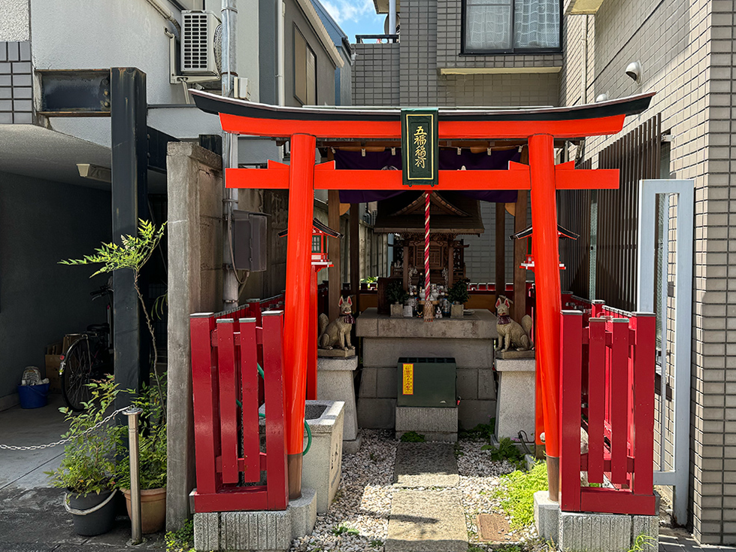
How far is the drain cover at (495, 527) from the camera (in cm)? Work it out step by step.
Endpoints: (478, 527), (510, 527)
Real size ~ 31.8 cm
Size in the image = 510 - 478 = 32 px
Focal length ~ 550 px
Distance from the camera = focal length * real size / size in the image = 550 * 31.8 / 32 = 546.6 cm
